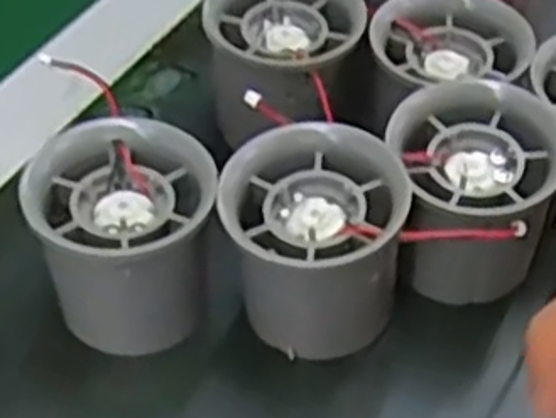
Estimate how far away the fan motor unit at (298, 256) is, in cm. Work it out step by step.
Opposite edges: (314, 121), (314, 361)
Real size ~ 7.5 cm
Size in pixels = 361 - 121 = 240 px
Focal length ~ 980 px
Distance from the camera = focal length * real size / size in pixels = 980 * 7.5 / 240 = 30.6 cm
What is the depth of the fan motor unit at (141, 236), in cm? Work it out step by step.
Opposite edges: (123, 117), (123, 356)
Real size ~ 7.5 cm
Size in pixels = 356 - 117 = 239 px
Distance from the camera = focal length * real size / size in pixels = 980 * 7.5 / 239 = 30.8 cm
